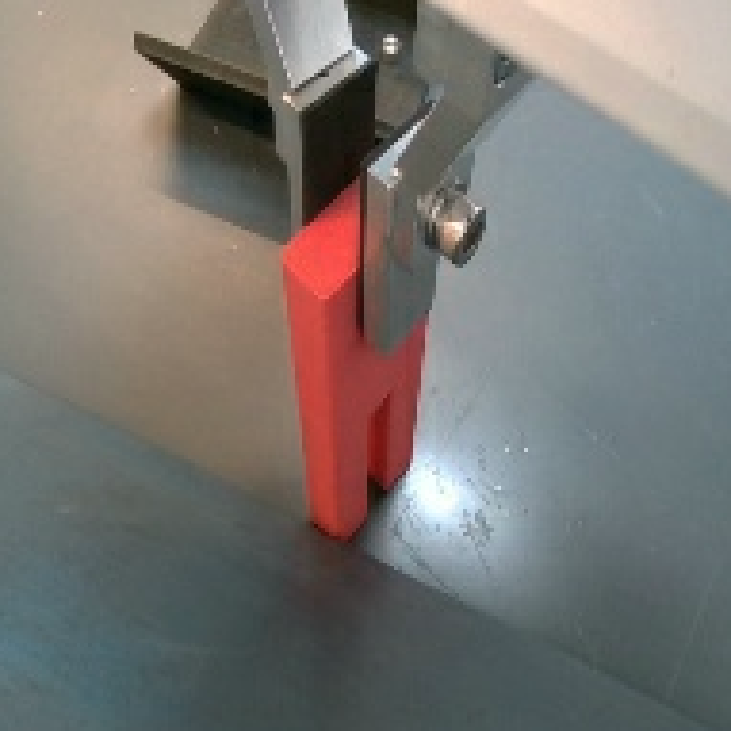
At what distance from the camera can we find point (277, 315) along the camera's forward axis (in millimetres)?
248

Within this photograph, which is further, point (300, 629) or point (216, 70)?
point (216, 70)

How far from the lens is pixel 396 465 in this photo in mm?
212

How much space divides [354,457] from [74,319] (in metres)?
0.14

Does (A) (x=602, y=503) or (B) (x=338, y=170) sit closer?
(B) (x=338, y=170)

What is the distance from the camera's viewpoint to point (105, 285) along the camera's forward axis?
0.25m

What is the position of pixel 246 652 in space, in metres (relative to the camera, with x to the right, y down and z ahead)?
(-0.029, 0.052, 0.142)

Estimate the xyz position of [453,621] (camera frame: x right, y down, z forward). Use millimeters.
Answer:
(28, 61, 187)

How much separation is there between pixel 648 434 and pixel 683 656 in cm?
6.3

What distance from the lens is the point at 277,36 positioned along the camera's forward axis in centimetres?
12.5

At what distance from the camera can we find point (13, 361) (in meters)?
0.23

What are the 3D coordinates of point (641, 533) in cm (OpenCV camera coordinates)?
(9.9, 4.6, 21.8)

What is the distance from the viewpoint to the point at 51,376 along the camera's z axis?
23.0cm

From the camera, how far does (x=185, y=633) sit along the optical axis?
0.14 metres

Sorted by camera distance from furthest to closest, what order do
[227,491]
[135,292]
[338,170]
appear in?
[135,292], [227,491], [338,170]

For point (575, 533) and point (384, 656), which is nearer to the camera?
point (384, 656)

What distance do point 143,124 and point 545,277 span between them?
198 mm

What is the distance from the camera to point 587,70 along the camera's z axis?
0.236ft

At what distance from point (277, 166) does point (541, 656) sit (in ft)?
0.64

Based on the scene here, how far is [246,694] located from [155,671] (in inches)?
0.82

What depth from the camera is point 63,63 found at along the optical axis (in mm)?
305

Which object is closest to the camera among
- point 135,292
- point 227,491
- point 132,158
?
point 227,491

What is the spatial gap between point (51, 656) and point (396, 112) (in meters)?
0.23
